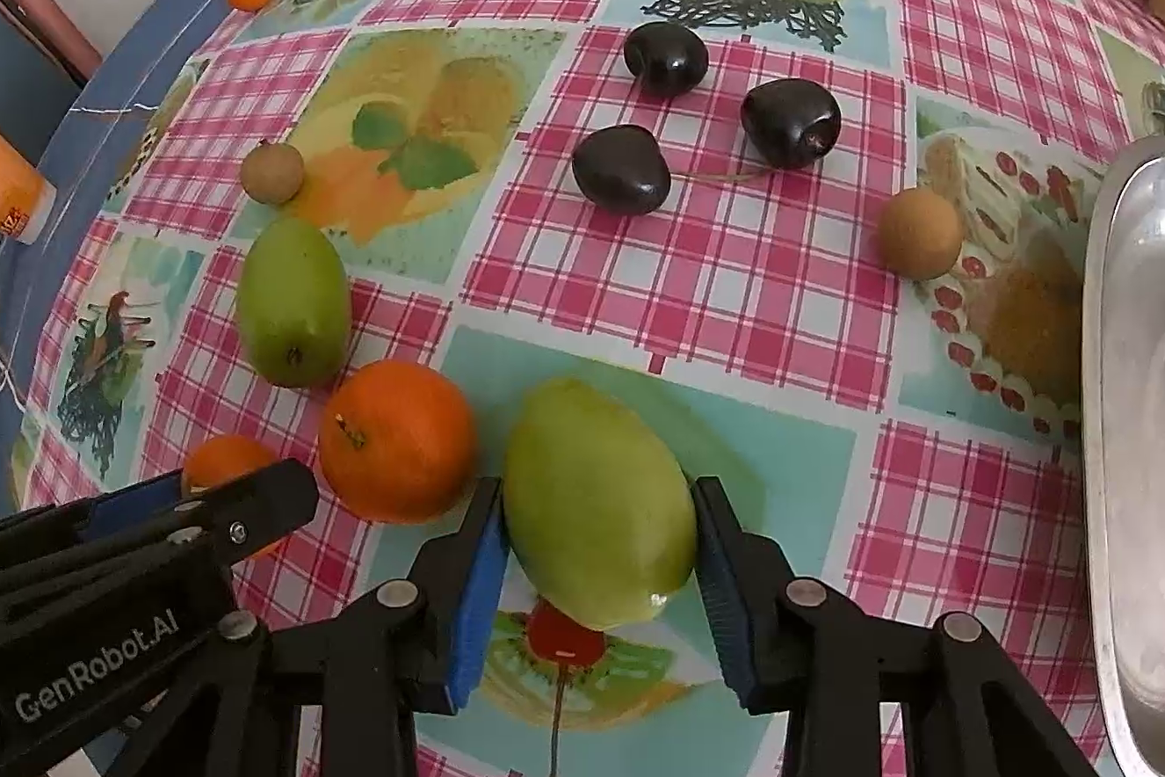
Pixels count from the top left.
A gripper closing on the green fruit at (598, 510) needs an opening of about 3.6 cm.
